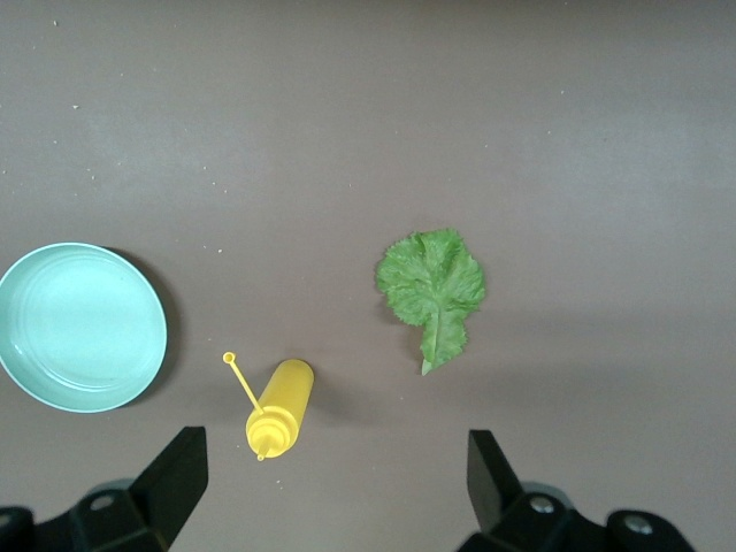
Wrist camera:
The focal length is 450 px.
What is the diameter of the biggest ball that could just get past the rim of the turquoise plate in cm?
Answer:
18.9
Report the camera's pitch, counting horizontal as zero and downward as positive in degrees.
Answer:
83
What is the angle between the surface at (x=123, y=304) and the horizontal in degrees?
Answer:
2
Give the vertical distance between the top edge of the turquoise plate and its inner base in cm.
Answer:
1.8
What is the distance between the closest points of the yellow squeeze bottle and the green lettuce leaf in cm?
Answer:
11.1
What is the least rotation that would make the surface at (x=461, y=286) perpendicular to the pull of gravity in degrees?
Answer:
6
